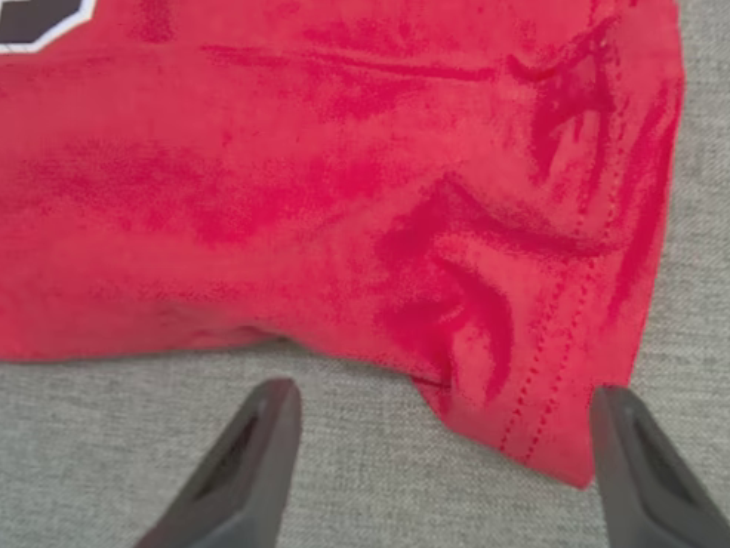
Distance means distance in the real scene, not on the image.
Tell me how far it is between the point at (554, 480) and the point at (154, 168).
=> 10.8 centimeters
Tell me how far it is between the point at (231, 477) and the point at (557, 400).
=> 6.8 centimeters
Tell me how far it is between the point at (561, 409) and the point at (729, 40).
=> 9.6 centimeters
In terms of distance to the camera, which is greater: the point at (231, 477) or the point at (154, 168)?
=> the point at (154, 168)
